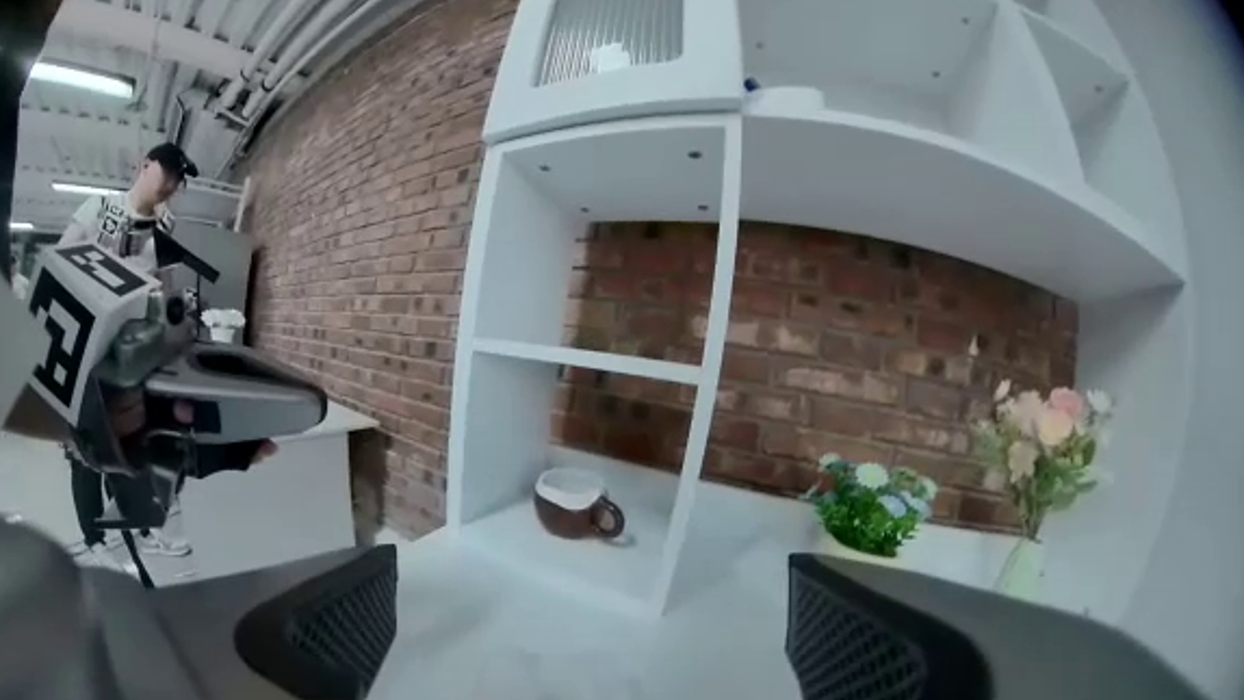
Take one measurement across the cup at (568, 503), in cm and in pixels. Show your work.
Real size ≈ 10.2 cm
Edges: (534, 503), (614, 503)
Size in the image = 614 - 534 = 80 px
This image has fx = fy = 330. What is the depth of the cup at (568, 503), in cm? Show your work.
Depth = focal length × real size / size in the image = 330 × 10.2 / 80 = 42.1 cm
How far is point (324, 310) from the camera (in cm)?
103.0
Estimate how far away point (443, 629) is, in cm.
24.3
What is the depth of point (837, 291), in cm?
46.5
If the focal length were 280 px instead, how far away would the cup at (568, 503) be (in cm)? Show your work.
Depth = focal length × real size / size in the image = 280 × 10.2 / 80 = 35.7 cm
